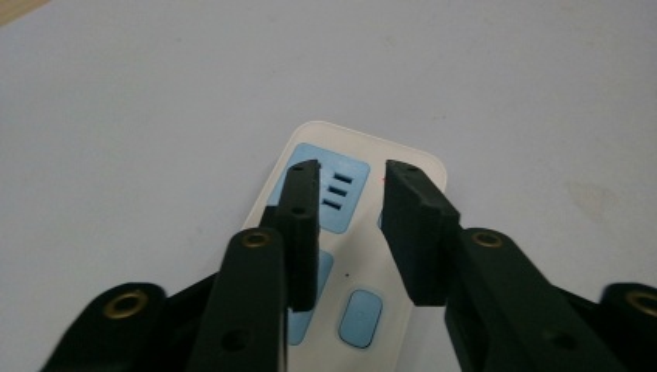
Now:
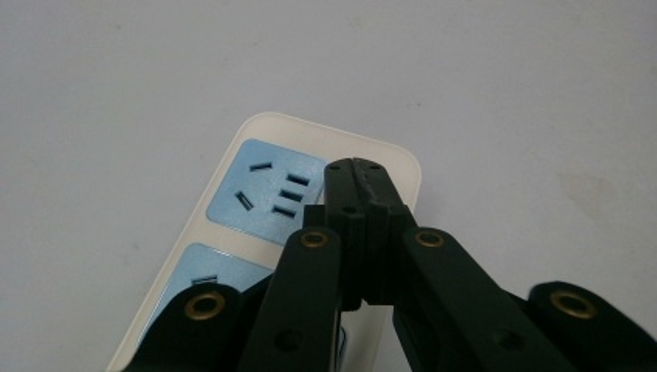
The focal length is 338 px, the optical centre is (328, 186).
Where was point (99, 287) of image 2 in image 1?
[168, 263]
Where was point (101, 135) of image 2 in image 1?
[166, 135]
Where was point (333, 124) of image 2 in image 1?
[368, 132]
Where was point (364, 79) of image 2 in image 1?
[395, 93]
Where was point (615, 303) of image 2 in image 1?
hidden
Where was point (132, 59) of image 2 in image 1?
[190, 69]
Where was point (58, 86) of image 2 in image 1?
[127, 90]
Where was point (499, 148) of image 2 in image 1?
[514, 158]
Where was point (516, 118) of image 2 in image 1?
[531, 132]
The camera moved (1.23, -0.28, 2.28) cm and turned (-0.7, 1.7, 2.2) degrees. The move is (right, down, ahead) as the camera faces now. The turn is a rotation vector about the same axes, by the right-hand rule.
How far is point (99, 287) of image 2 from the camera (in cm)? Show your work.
Match in image 1: (168, 263)
Lens distortion: small
With the camera's turn undone = (168, 263) rotated by (0.7, -1.7, -2.2) degrees = (159, 266)
Parallax in x = 159 - 99 = 60 px
Pixels from centre = 159 - 328 = -169 px
Depth = (focal length * move right - pixels from centre * move ahead) / parallax = (338 * 1.23 - (-169) * 2.28) / 60 = (415.74 - (-385.32)) / 60 = 801.06 / 60 = 13.4 cm
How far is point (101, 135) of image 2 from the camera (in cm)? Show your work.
Match in image 1: (166, 135)
Lens distortion: small
With the camera's turn undone = (166, 135) rotated by (0.7, -1.7, -2.2) degrees = (151, 137)
Parallax in x = 151 - 101 = 50 px
Pixels from centre = 151 - 328 = -177 px
Depth = (focal length * move right - pixels from centre * move ahead) / parallax = (338 * 1.23 - (-177) * 2.28) / 50 = (415.74 - (-403.56)) / 50 = 819.3 / 50 = 16.4 cm
